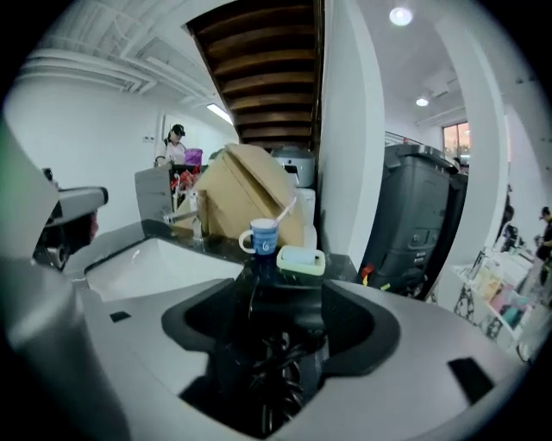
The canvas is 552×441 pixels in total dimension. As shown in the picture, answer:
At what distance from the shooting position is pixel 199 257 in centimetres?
35.8

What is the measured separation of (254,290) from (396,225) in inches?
30.80

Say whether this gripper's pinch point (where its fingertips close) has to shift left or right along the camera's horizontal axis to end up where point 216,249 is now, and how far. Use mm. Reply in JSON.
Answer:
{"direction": "left", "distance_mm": 180}

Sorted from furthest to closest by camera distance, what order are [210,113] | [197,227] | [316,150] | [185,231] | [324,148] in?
1. [210,113]
2. [316,150]
3. [324,148]
4. [185,231]
5. [197,227]

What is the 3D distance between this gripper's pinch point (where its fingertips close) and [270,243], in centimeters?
22.1

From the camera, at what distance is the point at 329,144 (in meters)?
1.249

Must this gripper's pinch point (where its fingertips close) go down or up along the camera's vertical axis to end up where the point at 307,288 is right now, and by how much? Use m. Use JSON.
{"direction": "down", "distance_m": 0.095}

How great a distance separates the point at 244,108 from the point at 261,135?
20.42 inches

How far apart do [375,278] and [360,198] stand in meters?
0.531

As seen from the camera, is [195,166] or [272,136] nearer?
[195,166]

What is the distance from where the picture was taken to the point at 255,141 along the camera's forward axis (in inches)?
84.50

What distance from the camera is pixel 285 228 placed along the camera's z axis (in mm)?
425

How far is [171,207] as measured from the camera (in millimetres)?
635

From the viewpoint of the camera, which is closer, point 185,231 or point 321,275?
point 321,275

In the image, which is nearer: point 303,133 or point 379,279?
point 379,279

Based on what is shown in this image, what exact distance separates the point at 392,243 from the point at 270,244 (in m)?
0.716

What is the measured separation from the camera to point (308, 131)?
5.844 feet

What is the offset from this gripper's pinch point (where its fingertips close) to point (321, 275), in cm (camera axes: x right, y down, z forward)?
(11.5, 8.6, 18.5)

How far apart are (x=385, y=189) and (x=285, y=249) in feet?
2.275

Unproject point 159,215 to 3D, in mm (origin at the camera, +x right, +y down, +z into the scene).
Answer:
(-757, -16, 677)

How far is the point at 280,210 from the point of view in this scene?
42.0 centimetres

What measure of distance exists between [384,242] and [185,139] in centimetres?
343.6

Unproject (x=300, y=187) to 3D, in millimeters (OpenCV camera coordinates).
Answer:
(248, -323, 1323)

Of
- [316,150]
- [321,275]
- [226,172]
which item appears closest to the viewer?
[321,275]

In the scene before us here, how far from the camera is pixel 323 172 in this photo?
5.219 ft

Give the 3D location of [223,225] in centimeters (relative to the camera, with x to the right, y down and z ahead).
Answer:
(-18.5, 2.5, 43.4)

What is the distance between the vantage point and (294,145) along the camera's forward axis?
2.084m
